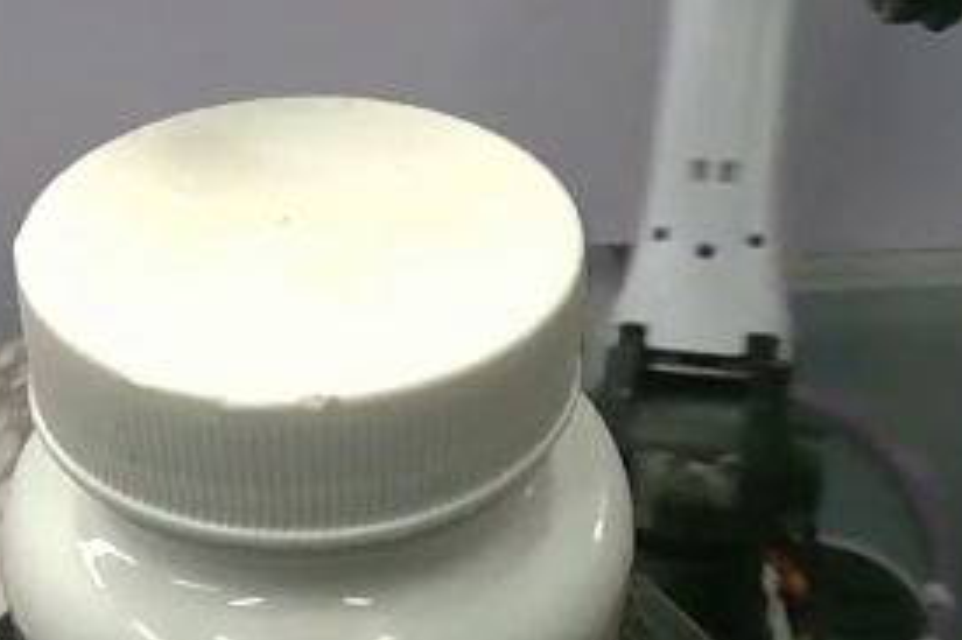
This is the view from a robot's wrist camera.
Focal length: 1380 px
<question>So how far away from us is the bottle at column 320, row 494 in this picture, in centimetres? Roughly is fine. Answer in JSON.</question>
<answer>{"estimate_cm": 8}</answer>
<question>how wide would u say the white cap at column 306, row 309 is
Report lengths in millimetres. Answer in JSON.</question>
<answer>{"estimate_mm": 36}</answer>
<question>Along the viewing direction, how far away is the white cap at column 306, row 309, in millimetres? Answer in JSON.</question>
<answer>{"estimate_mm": 86}</answer>
